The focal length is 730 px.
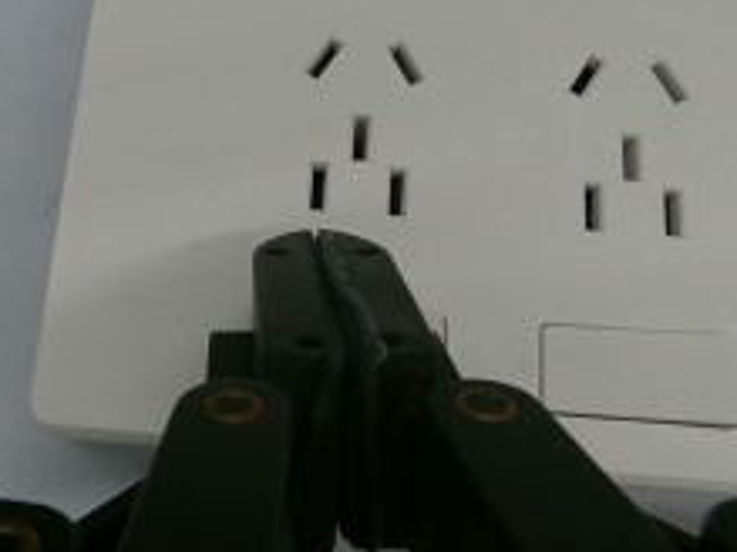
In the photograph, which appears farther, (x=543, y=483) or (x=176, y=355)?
(x=176, y=355)

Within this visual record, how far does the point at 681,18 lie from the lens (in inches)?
5.27

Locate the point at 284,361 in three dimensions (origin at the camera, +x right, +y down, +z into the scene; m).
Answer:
(-0.009, 0.009, 0.078)

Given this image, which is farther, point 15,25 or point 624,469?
point 15,25

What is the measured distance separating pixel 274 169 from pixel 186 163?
0.047 feet

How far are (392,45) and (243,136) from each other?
3.0 centimetres

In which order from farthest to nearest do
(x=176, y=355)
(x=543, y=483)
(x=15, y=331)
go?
(x=15, y=331) > (x=176, y=355) > (x=543, y=483)

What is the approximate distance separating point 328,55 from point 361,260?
0.164ft

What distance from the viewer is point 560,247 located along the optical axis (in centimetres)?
12.0

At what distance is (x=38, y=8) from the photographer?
0.148 meters

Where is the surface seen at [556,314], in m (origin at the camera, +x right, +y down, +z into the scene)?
(0.028, 0.006, 0.117)

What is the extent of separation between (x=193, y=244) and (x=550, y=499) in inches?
2.76

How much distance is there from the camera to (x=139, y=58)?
0.121 meters

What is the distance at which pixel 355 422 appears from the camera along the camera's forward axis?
3.21 inches

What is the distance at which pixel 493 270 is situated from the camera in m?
0.118

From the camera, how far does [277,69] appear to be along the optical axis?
0.123 m

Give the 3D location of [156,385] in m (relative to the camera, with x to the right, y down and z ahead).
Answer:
(-0.032, 0.017, 0.108)

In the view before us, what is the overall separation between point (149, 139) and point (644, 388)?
87 millimetres

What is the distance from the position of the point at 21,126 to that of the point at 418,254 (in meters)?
0.086

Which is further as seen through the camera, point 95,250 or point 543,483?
point 95,250

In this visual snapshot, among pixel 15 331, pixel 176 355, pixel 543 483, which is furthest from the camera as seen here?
pixel 15 331

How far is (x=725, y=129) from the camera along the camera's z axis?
12.9 cm

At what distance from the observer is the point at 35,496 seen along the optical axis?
0.404 feet
